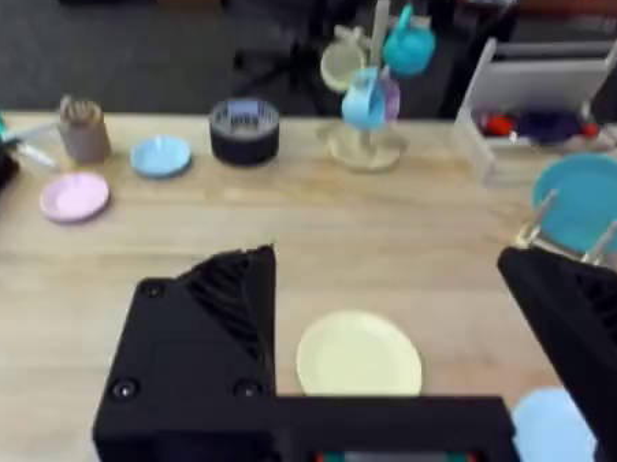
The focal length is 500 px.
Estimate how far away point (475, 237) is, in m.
0.58
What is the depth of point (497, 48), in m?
0.64
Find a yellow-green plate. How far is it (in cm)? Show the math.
Position in the image: (359, 353)
Opposite edges: (296, 353), (417, 353)
Size in the image = 417 − 296 = 121 px
Actual size ≈ 11.6 cm
Distance from the camera = focal length × actual size / size in the image = 500 × 11.6 / 121 = 47.9 cm
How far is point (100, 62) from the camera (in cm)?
261.9
